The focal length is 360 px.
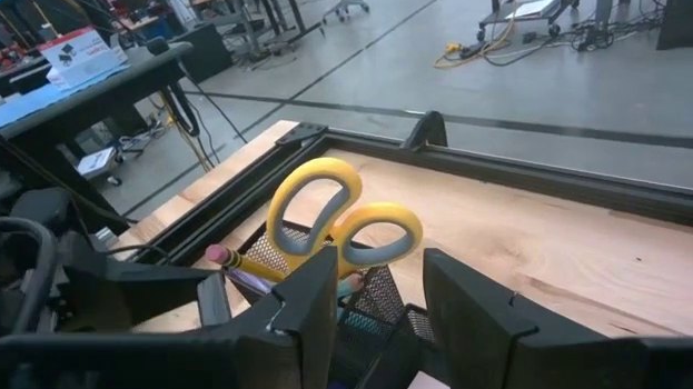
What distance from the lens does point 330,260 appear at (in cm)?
9.3

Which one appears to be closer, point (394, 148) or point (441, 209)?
point (441, 209)

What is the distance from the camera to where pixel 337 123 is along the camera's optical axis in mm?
2636

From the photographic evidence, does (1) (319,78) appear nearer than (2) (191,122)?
No

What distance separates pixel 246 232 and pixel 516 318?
39.8 centimetres

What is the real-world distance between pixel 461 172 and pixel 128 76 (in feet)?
2.35

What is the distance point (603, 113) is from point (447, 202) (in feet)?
6.33

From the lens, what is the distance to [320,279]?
8.1 centimetres

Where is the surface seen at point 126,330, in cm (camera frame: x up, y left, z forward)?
(-7.6, 12.2, 19.8)

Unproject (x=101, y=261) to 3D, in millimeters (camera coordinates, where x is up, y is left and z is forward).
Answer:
(-34, 125, 182)

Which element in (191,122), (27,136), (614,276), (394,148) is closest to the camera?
(614,276)

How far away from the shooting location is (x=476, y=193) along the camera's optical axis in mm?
364

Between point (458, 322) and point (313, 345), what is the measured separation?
0.03 meters

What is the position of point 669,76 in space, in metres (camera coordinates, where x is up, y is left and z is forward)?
(0.624, -1.700, 1.890)

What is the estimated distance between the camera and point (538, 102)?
6.817ft

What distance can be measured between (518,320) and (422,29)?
4003mm

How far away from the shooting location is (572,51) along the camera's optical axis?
2.41m

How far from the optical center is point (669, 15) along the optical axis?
6.659ft

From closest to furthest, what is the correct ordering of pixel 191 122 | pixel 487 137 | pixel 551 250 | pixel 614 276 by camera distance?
1. pixel 614 276
2. pixel 551 250
3. pixel 191 122
4. pixel 487 137

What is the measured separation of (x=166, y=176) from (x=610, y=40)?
3.26 m

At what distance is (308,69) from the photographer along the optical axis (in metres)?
3.76

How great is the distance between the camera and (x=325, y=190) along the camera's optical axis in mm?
451

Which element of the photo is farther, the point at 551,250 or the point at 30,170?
the point at 30,170
